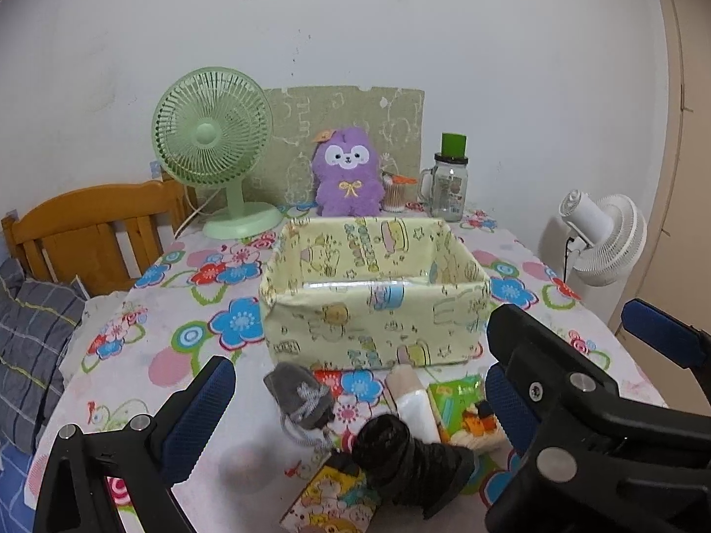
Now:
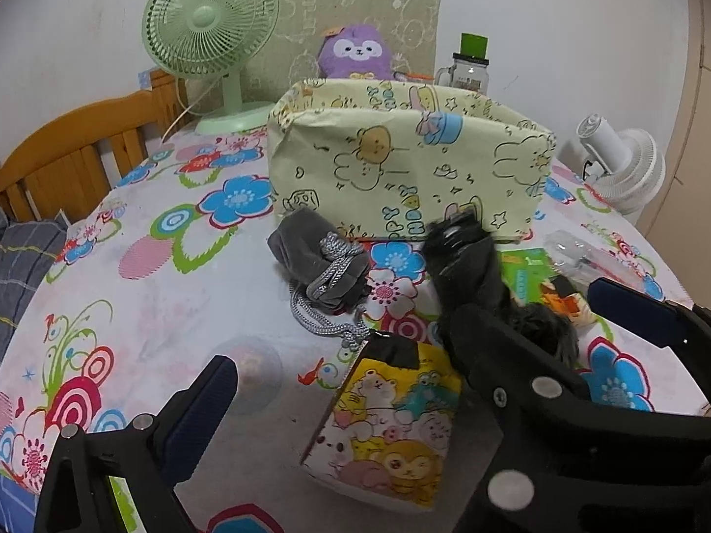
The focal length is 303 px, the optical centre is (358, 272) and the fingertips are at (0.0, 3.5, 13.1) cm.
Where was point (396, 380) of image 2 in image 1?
[342, 482]
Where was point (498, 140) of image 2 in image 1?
[435, 300]
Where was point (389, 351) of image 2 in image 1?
[342, 463]
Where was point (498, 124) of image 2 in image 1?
[436, 288]
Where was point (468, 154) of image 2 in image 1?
[410, 314]
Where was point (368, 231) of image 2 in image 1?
[338, 365]
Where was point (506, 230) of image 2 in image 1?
[453, 357]
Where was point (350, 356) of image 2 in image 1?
[319, 460]
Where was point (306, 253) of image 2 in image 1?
[288, 394]
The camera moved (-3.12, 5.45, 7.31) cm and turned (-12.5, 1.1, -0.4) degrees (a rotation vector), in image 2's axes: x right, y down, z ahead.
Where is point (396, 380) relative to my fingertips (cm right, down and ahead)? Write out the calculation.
Match in image 1: (342, 482)
Lens distortion: too large to triangulate
Depth by eye ≈ 11.7 cm
Right of the camera ≈ 1.6 cm
Down from the camera ≈ 4.4 cm
From the fingertips = (right, down, depth) - fingertips = (1.6, 4.4, 11.7) - (0.0, 3.5, 13.1) = (1.6, 0.9, -1.4) cm
If I closed now, would that point be between the fingertips? yes
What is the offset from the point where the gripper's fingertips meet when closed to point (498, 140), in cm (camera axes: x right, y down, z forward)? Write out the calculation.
Match in image 1: (435, 300)
Lens distortion: too large to triangulate
Depth by eye ≈ 16.3 cm
Right of the camera ≈ 8.8 cm
Down from the camera ≈ -8.3 cm
From the fingertips = (right, down, depth) - fingertips = (8.8, -8.3, 16.3) - (0.0, 3.5, 13.1) = (8.8, -11.8, 3.2) cm
If I closed now, would that point be between the fingertips? no
